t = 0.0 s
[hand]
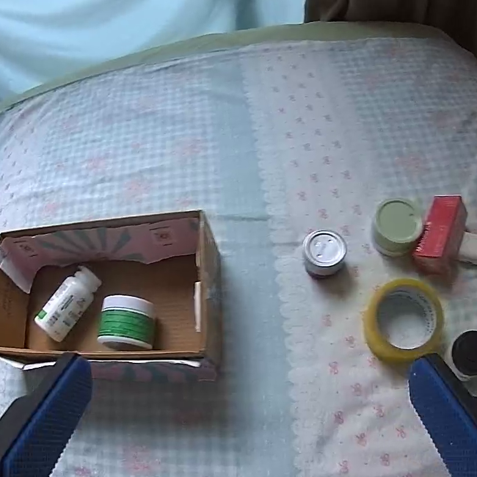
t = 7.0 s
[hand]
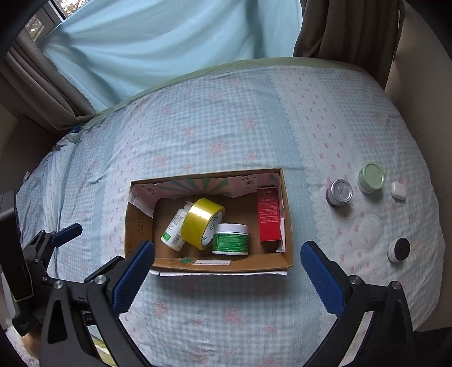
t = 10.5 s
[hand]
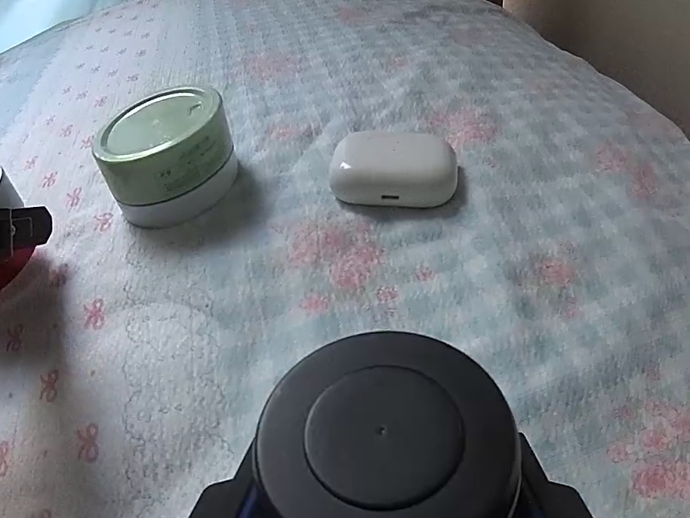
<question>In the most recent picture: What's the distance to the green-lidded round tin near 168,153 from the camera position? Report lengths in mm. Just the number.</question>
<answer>173</answer>
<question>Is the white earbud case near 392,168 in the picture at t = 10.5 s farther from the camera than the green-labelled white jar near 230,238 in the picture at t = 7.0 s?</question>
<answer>Nope.</answer>
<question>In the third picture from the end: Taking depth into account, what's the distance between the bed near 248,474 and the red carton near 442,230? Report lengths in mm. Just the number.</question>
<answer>378</answer>
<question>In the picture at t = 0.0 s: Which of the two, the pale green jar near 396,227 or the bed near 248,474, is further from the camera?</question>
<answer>pale green jar</answer>
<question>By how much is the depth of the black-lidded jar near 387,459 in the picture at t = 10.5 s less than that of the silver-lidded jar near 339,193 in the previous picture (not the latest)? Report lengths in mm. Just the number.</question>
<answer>223</answer>
